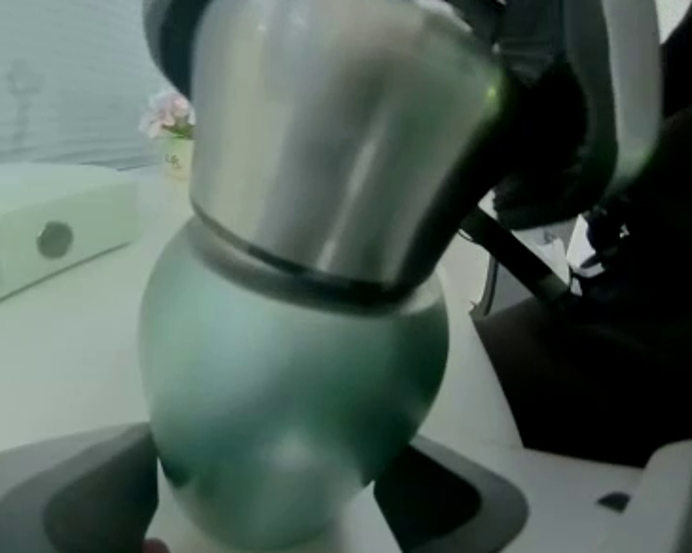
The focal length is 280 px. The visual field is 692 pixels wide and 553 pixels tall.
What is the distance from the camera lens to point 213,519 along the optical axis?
0.078 metres

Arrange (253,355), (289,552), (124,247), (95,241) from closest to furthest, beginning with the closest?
1. (253,355)
2. (289,552)
3. (95,241)
4. (124,247)

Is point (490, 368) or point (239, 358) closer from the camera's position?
point (239, 358)

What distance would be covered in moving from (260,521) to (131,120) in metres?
0.672

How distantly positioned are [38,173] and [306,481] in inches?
13.66

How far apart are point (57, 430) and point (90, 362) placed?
41 millimetres

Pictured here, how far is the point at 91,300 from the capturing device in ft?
0.451

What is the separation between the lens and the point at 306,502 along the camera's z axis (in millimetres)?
73

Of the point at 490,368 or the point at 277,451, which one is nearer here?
the point at 277,451

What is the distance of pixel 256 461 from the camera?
61 mm

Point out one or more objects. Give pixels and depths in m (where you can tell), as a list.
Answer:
- travel cup [292,372]: 0.055 m
- lid [342,110]

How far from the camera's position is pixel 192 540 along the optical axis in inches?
2.56

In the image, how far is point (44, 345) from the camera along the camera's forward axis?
0.313ft

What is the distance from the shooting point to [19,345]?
0.086 meters

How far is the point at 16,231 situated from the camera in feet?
0.336

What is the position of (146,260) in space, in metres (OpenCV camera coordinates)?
(-0.163, -0.015, 0.199)

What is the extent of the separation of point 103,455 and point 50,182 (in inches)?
9.59

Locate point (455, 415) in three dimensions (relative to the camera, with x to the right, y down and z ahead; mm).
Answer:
(68, 81, 162)
